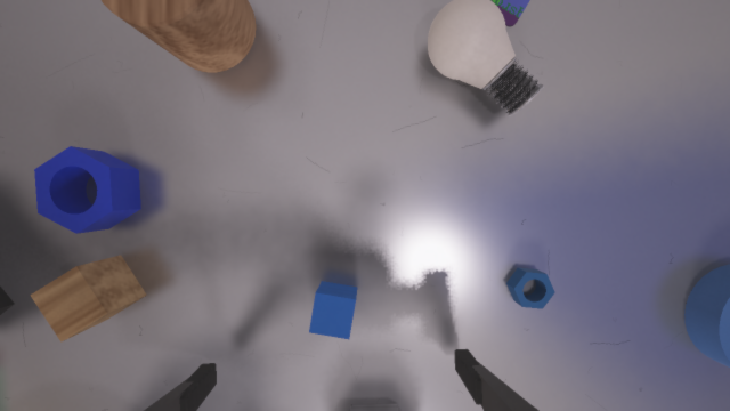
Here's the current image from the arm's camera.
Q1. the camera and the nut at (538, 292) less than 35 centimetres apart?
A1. Yes.

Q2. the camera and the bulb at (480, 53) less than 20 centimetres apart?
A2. Yes.

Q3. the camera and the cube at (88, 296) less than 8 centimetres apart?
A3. No.

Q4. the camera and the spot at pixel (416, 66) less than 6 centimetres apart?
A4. No.

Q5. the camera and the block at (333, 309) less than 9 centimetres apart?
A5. No.

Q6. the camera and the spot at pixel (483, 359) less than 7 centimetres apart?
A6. No.

